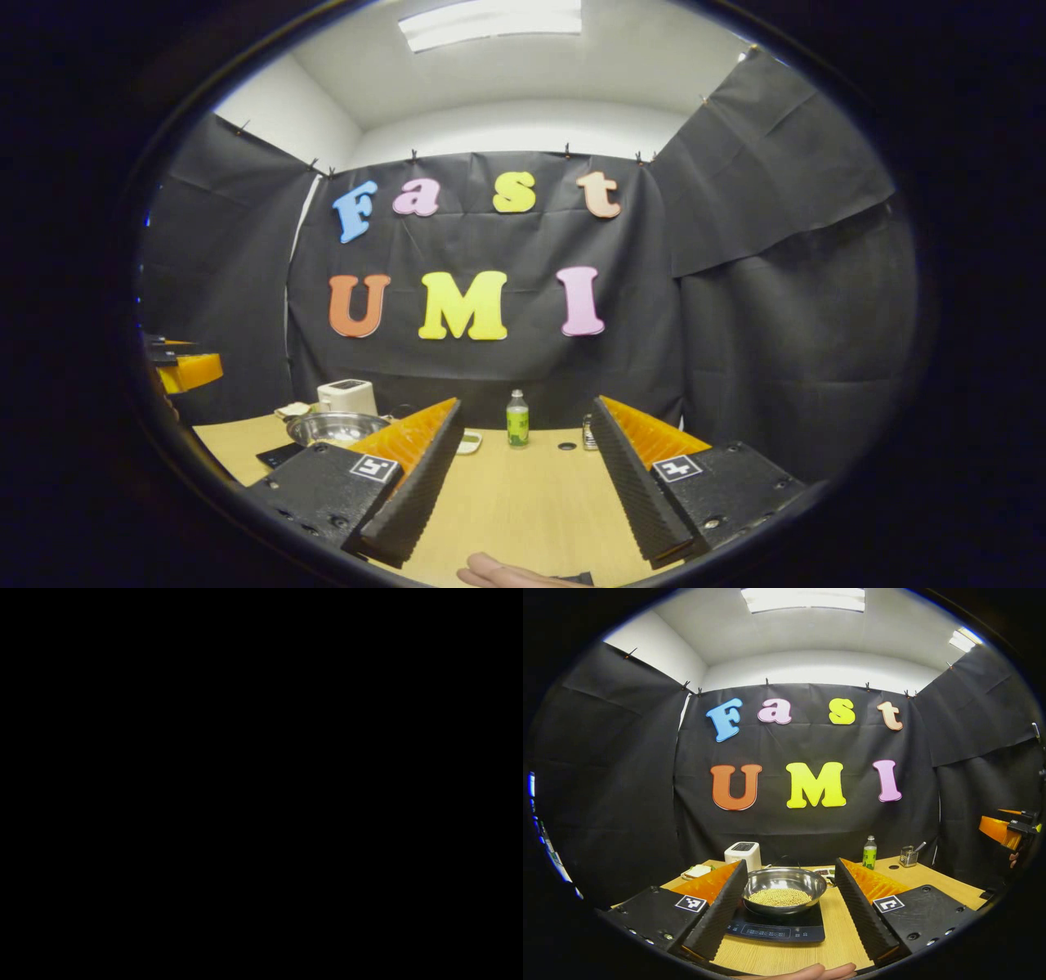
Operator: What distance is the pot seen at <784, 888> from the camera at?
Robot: Approx. 20.3 inches.
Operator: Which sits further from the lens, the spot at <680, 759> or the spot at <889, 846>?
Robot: The spot at <680, 759>.
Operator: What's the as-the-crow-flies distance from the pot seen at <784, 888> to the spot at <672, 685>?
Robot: Approx. 67.0 inches.
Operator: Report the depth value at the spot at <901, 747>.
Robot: Approx. 36.9 inches.
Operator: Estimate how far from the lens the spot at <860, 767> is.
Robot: Approx. 37.9 inches.
